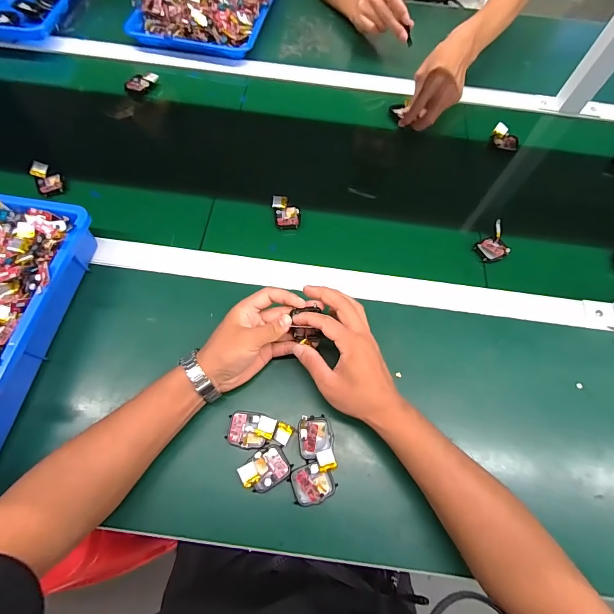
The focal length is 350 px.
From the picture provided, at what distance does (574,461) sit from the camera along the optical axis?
400 mm

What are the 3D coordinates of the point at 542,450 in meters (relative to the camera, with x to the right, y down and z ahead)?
(0.272, 0.165, 0.404)

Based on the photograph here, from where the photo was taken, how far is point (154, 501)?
1.175 ft

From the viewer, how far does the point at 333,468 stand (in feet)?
1.226

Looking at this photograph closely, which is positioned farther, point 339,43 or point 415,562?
point 339,43

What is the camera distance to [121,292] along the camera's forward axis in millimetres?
468

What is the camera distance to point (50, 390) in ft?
1.376

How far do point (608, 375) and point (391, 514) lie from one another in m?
0.322

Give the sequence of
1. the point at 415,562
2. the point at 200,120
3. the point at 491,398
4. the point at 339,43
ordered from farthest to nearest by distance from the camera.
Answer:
the point at 200,120 > the point at 339,43 > the point at 491,398 > the point at 415,562

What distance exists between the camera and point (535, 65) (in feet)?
5.353

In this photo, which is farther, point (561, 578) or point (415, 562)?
point (415, 562)

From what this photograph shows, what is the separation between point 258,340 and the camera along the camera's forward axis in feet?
1.203

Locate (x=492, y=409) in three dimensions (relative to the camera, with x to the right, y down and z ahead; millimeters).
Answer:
(220, 121, 417)

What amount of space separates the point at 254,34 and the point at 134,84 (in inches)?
9.46

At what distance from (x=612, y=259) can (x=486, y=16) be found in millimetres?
429

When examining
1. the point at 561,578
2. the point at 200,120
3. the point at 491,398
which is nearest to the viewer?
the point at 561,578

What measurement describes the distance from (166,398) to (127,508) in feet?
0.388

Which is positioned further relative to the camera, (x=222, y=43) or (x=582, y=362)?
(x=222, y=43)

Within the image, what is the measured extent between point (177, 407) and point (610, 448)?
49.0cm

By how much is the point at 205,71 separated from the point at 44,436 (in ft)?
2.166

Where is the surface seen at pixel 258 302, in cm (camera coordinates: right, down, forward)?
(-5.4, -0.5, 39.1)

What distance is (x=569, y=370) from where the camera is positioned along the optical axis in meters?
0.440

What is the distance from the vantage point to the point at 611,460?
402 millimetres
